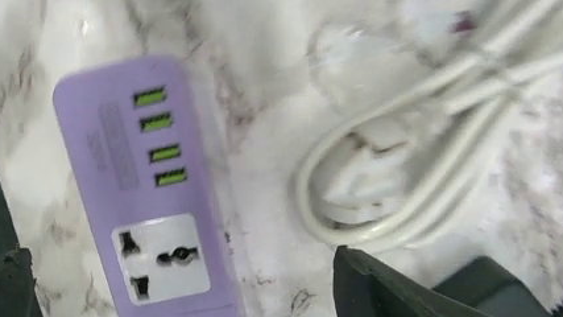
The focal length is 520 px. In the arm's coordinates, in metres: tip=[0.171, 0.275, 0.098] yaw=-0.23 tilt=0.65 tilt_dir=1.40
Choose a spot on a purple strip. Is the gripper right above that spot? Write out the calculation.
Purple strip: pixel (165, 271)
Spot straight below the gripper: (198, 213)
Error right in the picture ~ -0.014 m
Error up in the picture ~ -0.024 m
Picture right, in the arm's axes = (cos(yaw), sin(yaw)) = (cos(-0.23), sin(-0.23)) = (0.974, -0.228)
Picture up, in the arm's axes = (-sin(yaw), cos(yaw)) = (0.228, 0.974)
Move = error right * picture right + error up * picture up = -0.014 * (0.974, -0.228) + (-0.024) * (0.228, 0.974) = (-0.019, -0.020) m
Goal = tip + move = (0.171, 0.275) + (-0.019, -0.020) = (0.152, 0.255) m
Length of the move = sqrt((-0.019)**2 + (-0.020)**2) = 0.028 m
Lined up (within 0.02 m)? 0.028 >= 0.02, so no
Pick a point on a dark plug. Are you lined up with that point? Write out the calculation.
Dark plug: pixel (500, 289)
Spot straight below the gripper: (198, 213)
Error right in the picture ~ 0.119 m
Error up in the picture ~ -0.032 m
Picture right, in the arm's axes = (cos(yaw), sin(yaw)) = (cos(-0.23), sin(-0.23)) = (0.974, -0.228)
Picture up, in the arm's axes = (-sin(yaw), cos(yaw)) = (0.228, 0.974)
Move = error right * picture right + error up * picture up = 0.119 * (0.974, -0.228) + (-0.032) * (0.228, 0.974) = (0.109, -0.058) m
Goal = tip + move = (0.171, 0.275) + (0.109, -0.058) = (0.280, 0.217) m
Length of the move = sqrt(0.109**2 + (-0.058)**2) = 0.123 m
Lined up (within 0.02 m)? 0.123 >= 0.02, so no
